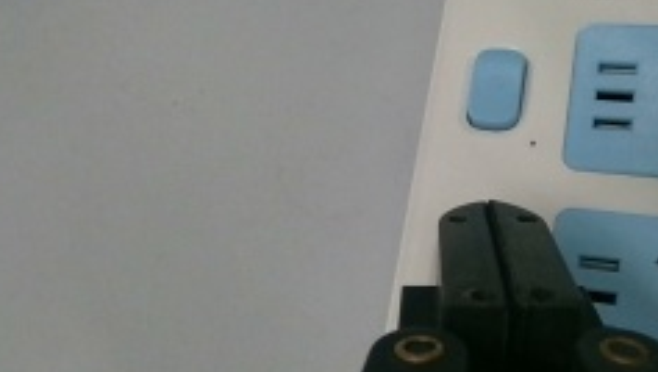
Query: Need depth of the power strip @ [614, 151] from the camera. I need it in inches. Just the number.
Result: 4.5
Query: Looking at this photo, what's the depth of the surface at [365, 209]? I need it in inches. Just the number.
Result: 6.4
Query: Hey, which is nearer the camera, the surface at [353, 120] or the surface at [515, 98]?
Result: surface at [515, 98]
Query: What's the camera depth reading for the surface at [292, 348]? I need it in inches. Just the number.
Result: 6.3
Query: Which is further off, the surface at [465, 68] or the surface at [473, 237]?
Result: surface at [465, 68]
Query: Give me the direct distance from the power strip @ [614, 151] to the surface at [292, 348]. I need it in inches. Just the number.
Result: 3.7
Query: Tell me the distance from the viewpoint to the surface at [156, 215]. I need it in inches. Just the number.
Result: 7.4
